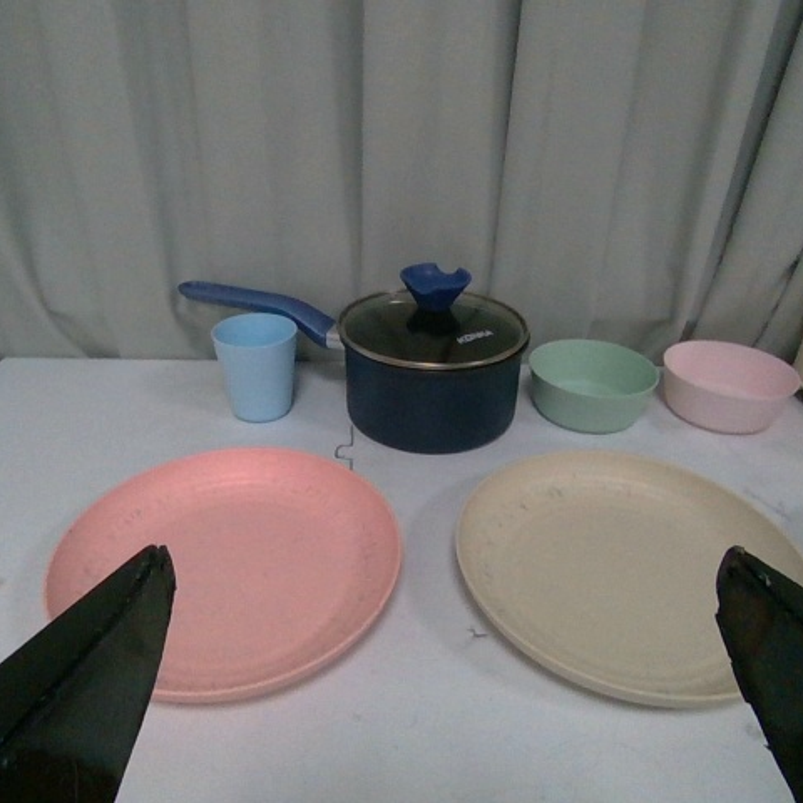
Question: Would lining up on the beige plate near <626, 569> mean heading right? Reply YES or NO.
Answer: YES

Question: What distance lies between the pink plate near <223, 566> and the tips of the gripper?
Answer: 383 millimeters

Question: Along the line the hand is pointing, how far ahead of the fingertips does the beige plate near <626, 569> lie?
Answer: 258 millimeters

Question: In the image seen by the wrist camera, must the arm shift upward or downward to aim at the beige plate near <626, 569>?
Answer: Down

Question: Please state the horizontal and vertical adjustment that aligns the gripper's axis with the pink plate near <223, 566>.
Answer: 110 millimeters to the left / 252 millimeters down

